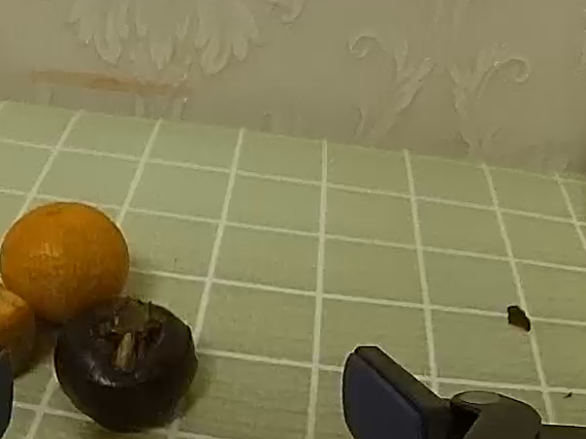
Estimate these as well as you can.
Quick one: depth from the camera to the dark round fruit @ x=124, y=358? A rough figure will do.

20 cm.

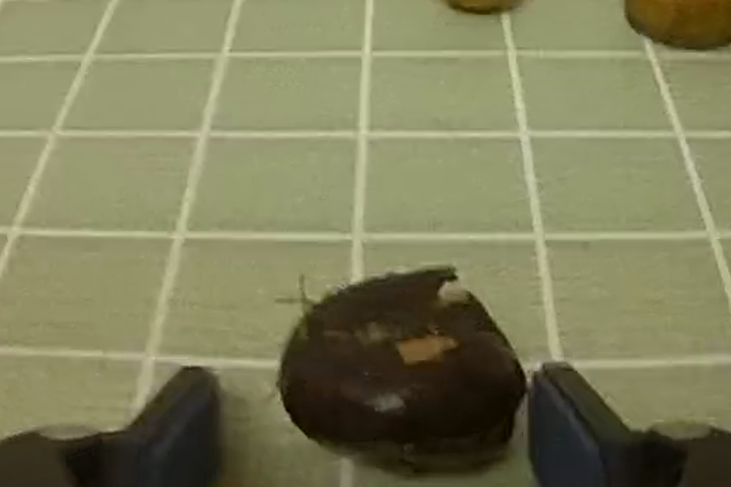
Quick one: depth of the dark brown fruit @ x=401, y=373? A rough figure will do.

15 cm.

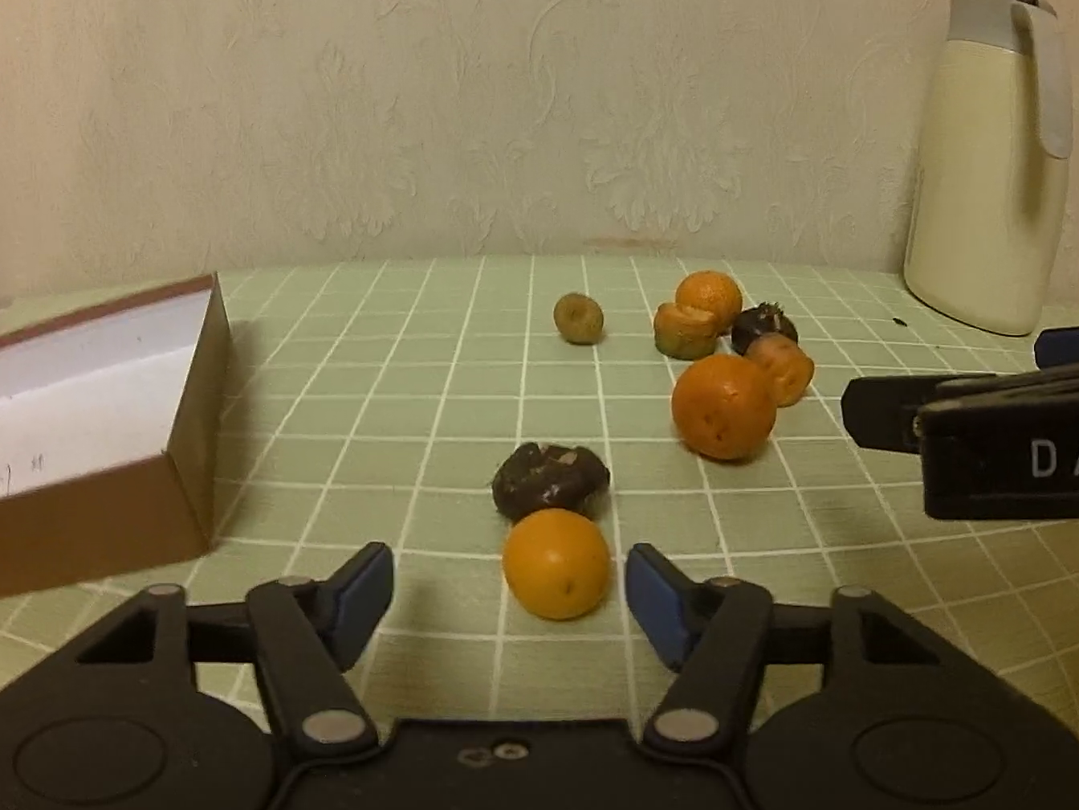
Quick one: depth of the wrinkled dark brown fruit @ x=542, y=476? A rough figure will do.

20 cm.

